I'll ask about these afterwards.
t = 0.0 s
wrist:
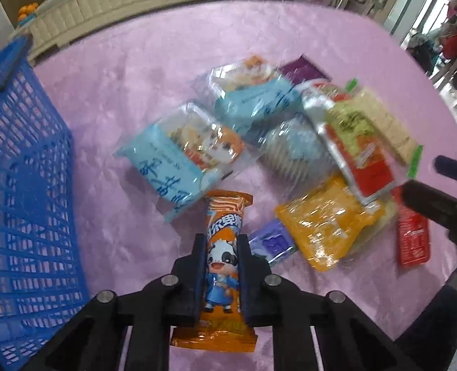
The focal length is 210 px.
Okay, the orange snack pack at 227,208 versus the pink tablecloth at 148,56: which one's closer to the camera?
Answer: orange snack pack
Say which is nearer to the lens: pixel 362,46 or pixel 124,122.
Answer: pixel 124,122
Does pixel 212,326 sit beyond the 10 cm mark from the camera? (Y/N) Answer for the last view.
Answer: N
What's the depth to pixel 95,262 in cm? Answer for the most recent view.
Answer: 13.2
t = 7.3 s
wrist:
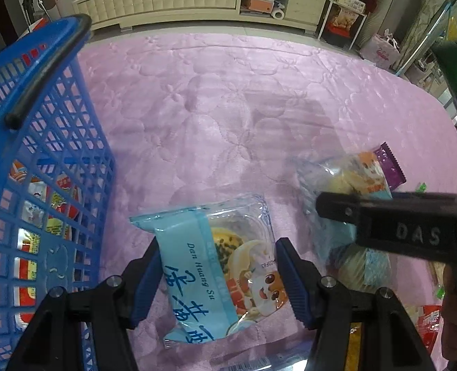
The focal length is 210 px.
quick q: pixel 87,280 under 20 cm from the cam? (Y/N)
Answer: Y
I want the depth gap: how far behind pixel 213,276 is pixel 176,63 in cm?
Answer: 13.3
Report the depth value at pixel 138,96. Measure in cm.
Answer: 20.6
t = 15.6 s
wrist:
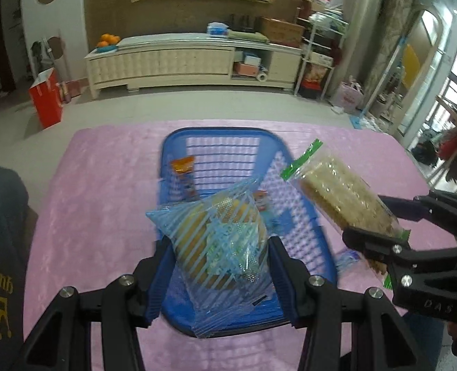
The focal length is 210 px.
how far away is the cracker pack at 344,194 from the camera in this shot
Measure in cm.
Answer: 15.1
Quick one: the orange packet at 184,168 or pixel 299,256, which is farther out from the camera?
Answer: orange packet at 184,168
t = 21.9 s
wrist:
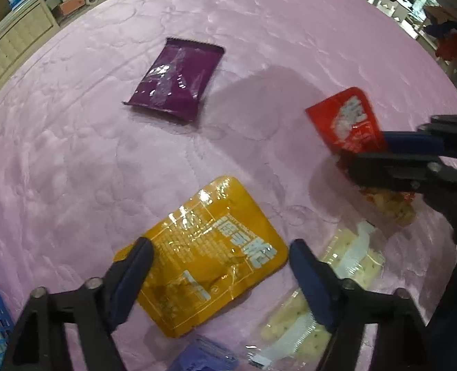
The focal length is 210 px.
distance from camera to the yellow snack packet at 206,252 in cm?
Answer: 11.1
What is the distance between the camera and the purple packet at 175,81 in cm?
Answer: 13.0
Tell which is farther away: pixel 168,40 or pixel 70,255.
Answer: pixel 168,40
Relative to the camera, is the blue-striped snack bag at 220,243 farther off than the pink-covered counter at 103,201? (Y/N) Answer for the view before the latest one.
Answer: N
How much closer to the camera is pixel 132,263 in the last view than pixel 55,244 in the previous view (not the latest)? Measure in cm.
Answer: 18.6
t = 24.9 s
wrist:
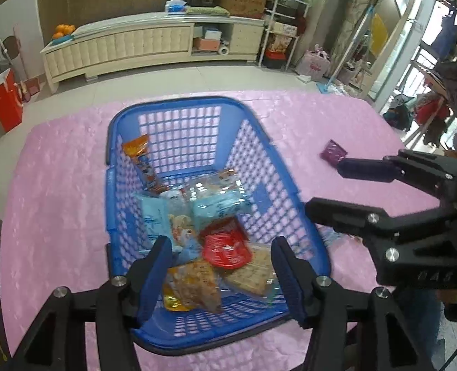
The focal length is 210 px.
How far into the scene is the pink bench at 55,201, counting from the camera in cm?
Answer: 26.4
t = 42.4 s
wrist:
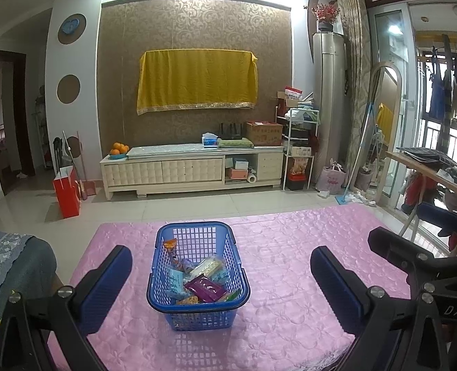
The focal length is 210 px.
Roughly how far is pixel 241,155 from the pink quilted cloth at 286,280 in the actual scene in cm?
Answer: 160.4
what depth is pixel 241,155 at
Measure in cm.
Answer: 201.4
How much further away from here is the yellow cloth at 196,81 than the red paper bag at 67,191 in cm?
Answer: 46.0
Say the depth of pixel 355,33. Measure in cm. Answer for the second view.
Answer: 105.5
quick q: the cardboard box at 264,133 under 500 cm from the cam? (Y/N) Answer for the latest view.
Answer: Y
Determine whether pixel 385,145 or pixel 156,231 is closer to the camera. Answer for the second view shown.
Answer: pixel 156,231
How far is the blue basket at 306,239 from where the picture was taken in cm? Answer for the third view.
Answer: 23.4
